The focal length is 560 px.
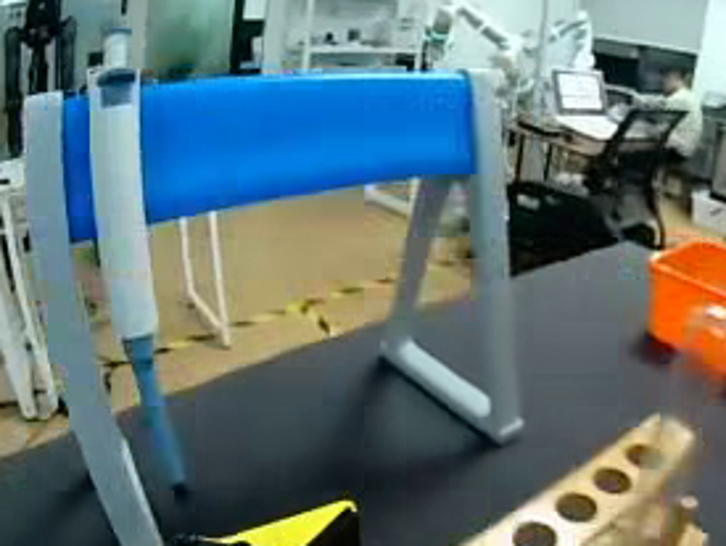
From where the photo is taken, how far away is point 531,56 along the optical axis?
3082 millimetres

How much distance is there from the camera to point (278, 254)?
9.427 feet

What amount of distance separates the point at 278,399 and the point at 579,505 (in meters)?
0.293

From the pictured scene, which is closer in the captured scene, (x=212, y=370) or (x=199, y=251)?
(x=212, y=370)

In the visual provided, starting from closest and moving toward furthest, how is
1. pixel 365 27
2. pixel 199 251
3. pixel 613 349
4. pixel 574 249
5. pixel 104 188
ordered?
1. pixel 104 188
2. pixel 613 349
3. pixel 574 249
4. pixel 199 251
5. pixel 365 27

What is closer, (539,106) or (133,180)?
(133,180)

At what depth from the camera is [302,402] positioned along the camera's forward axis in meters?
0.477

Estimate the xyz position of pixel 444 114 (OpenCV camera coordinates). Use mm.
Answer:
(50, -104, 357)

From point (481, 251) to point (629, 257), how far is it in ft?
1.660

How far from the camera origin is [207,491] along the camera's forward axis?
1.244 feet

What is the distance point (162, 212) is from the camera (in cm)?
27.5

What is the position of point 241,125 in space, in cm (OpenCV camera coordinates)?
(-6.9, -7.7, 29.1)

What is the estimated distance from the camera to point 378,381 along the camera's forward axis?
0.502 metres

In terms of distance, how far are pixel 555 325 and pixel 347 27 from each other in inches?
179.77

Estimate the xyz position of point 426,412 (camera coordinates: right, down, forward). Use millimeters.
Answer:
(50, 116, 458)

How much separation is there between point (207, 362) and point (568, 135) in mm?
1584

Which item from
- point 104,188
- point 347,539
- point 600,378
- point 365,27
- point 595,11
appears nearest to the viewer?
point 347,539

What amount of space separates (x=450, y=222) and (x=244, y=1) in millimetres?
3770

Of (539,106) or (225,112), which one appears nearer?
(225,112)

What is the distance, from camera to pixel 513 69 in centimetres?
271.9

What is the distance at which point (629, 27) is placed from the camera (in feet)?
17.257

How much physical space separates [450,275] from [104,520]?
2.348 metres

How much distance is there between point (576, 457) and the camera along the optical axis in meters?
0.393
